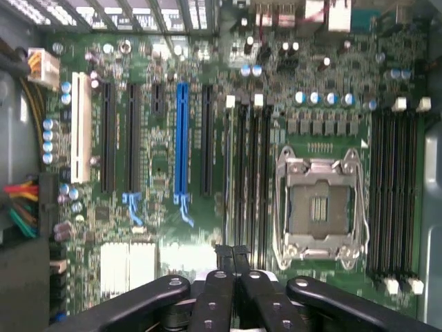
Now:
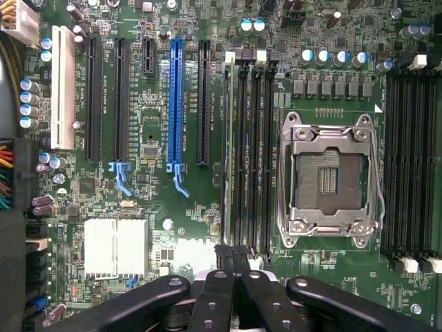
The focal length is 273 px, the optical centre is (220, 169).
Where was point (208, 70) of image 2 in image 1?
[211, 110]
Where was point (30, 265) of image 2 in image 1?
[52, 285]
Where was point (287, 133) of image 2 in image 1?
[282, 166]
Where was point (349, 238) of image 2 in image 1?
[338, 261]
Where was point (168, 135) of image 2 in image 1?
[174, 168]
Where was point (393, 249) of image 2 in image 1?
[377, 271]
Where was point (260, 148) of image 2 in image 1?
[258, 180]
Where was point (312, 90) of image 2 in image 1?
[304, 128]
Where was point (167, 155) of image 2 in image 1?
[174, 187]
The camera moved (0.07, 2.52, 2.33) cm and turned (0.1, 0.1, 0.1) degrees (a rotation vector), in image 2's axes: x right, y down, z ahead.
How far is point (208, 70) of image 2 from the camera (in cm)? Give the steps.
Same point in image 1: (211, 110)
Lens distortion: small
Without the rotation = (211, 110) rotated by (-0.1, -0.1, -0.1) degrees = (210, 111)
Shift in y = 111 − 70 = 41 px
Pixels from centre = 111 − 169 = -58 px
Depth = (focal length × move down − pixels from centre × move ahead) / shift = (273 × 2.52 − (-58) × 2.33) / 41 = (687.96 − (-135.14)) / 41 = 823.1 / 41 = 20.1 cm
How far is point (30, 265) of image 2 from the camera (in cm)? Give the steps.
Same point in image 1: (52, 285)
Lens distortion: small
Without the rotation = (52, 285) rotated by (-0.1, -0.1, -0.1) degrees = (51, 286)
Shift in x = 51 − 30 = 21 px
Pixels from centre = 51 − 220 = -169 px
Depth = (focal length × move right − pixels from centre × move ahead) / shift = (273 × 0.07 − (-169) × 2.33) / 21 = (19.11 − (-393.77)) / 21 = 412.88 / 21 = 19.7 cm
